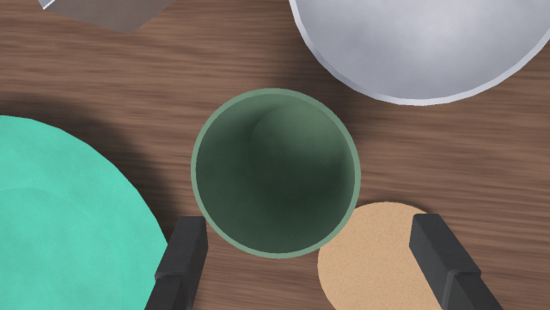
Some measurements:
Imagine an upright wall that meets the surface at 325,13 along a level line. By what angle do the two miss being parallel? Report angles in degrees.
46°
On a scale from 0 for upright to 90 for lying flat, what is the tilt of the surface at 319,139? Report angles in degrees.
90°
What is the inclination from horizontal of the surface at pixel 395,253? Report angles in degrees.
0°
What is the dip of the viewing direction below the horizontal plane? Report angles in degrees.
76°
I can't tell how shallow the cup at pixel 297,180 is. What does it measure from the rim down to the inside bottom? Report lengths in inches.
3 inches
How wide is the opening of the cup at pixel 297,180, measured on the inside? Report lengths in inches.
3 inches
